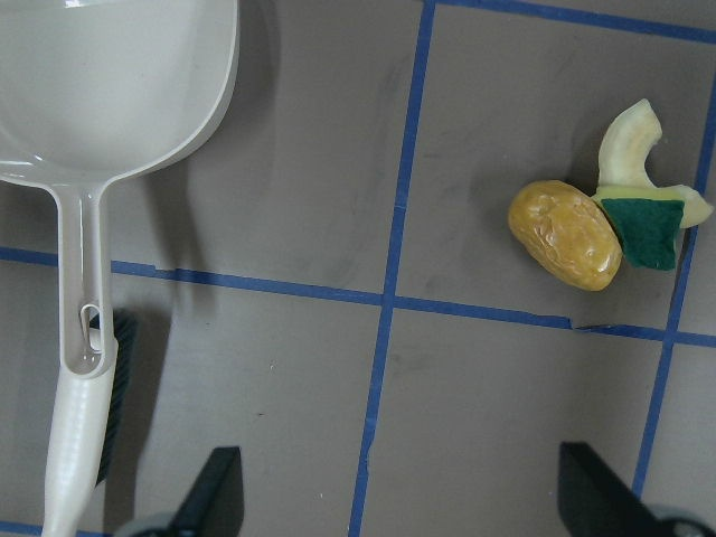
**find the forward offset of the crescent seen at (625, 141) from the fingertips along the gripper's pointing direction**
23.8 centimetres forward.

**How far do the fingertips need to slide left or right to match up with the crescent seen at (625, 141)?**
18.2 centimetres right to line up with the crescent seen at (625, 141).

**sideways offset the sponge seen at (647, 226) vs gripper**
18.8 centimetres right, approximately.

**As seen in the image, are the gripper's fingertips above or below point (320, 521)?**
In the image, the gripper's fingertips are above point (320, 521).

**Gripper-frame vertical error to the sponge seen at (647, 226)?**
Offset is 6.7 centimetres up.

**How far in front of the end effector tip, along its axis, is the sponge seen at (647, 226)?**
Looks like 21.4 centimetres.

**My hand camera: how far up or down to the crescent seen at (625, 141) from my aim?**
Move 12.9 centimetres up.

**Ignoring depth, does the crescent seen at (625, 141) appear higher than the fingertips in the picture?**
Yes.

